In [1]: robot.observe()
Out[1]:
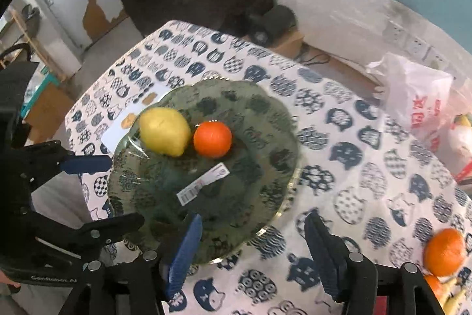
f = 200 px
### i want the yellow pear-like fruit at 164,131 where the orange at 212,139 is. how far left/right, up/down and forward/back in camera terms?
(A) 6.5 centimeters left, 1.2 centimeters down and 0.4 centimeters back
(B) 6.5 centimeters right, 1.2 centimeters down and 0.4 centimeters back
B

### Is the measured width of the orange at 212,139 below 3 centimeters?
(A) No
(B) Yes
A

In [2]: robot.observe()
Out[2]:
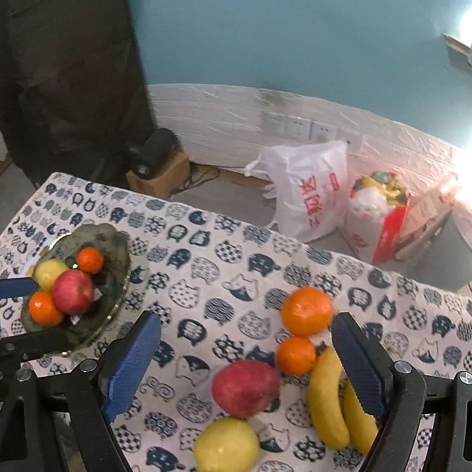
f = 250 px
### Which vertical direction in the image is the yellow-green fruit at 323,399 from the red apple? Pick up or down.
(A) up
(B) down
B

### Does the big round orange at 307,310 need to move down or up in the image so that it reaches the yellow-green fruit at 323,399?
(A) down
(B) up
A

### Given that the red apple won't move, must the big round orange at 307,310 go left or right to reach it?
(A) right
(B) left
B

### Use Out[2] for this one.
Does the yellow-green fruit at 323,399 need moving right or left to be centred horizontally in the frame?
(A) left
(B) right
A

